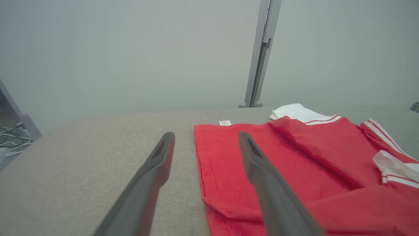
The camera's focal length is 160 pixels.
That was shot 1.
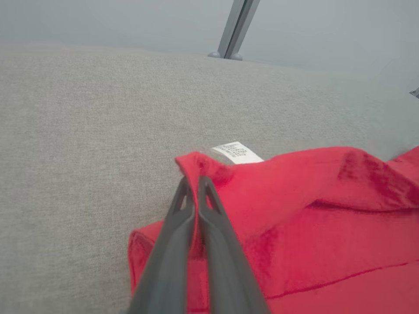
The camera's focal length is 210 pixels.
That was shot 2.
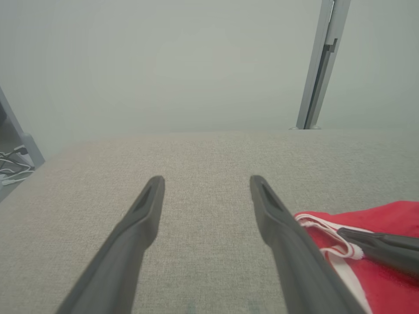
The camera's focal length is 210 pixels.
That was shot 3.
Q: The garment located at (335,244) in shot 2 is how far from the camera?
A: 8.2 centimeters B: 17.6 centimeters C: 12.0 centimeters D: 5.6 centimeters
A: B
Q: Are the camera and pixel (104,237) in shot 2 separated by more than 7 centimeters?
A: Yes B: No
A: A
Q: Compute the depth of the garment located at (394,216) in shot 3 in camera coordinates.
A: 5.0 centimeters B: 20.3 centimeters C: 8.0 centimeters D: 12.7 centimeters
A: B
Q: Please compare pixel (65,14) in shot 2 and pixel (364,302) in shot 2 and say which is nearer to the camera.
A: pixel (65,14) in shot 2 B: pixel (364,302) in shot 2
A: B
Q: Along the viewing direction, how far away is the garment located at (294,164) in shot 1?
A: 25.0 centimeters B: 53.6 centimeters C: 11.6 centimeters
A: A
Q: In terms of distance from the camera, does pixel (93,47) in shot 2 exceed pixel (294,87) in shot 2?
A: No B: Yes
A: A
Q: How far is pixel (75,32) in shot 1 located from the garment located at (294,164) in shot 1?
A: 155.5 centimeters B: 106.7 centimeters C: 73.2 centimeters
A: C
